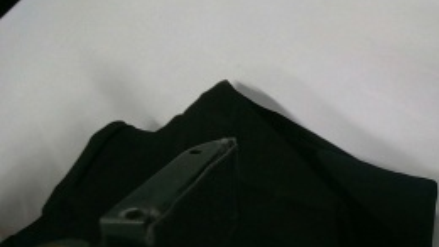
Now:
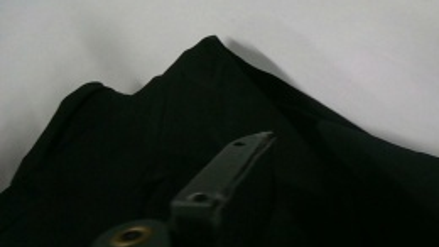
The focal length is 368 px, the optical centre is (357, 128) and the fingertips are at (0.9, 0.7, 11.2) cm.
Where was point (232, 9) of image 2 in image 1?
[237, 56]
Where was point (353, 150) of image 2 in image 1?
[350, 174]
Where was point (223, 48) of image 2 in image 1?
[234, 90]
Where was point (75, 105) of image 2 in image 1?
[103, 141]
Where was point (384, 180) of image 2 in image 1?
[375, 197]
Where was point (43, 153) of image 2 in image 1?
[74, 182]
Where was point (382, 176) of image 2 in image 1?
[374, 195]
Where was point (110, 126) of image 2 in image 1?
[132, 160]
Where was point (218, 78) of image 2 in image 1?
[233, 116]
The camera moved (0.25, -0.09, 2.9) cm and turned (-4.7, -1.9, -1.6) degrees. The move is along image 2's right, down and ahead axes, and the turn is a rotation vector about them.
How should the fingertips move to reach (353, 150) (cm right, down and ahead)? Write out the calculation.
Same point in image 1: (350, 174)
Lens distortion: small
With the camera's turn undone = (350, 174) rotated by (4.7, 1.9, 1.6) degrees = (361, 144)
Shift in x = 361 - 353 = 8 px, too small to triangulate
Estimated depth: about 11.6 cm
Right of the camera = (x - centre x) * depth / focal length = (353 - 357) * 11.6 / 368 = -0.1 cm
Down from the camera = (y - centre y) * depth / focal length = (150 - 128) * 11.6 / 368 = 0.7 cm
Offset = (right, down, depth) - fingertips = (-0.1, 0.7, 11.6) - (0.9, 0.7, 11.2) = (-1.0, 0.0, 0.4) cm
Would closing now pinch that exact spot? yes
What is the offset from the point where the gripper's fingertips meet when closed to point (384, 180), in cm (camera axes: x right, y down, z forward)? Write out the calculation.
Same point in image 1: (375, 197)
Lens distortion: small
With the camera's turn undone = (375, 197) rotated by (4.7, 1.9, 1.6) degrees = (385, 167)
Shift in y = 167 - 180 = -13 px
Pixels from centre = 167 - 128 = 39 px
Depth = (focal length * move down - pixels from centre * move ahead) / shift = (368 * (-0.09) - 39 * 2.9) / (-13) = (-33.12 - 113.1) / (-13) = -146.22 / (-13) = 11.2 cm
Right of the camera = (x - centre x) * depth / focal length = (384 - 357) * 11.2 / 368 = 0.8 cm
Down from the camera = (y - centre y) * depth / focal length = (180 - 128) * 11.2 / 368 = 1.6 cm
Offset = (right, down, depth) - fingertips = (0.8, 1.6, 11.2) - (0.9, 0.7, 11.2) = (-0.1, 0.9, 0.0) cm
Would closing now pinch that exact spot? yes
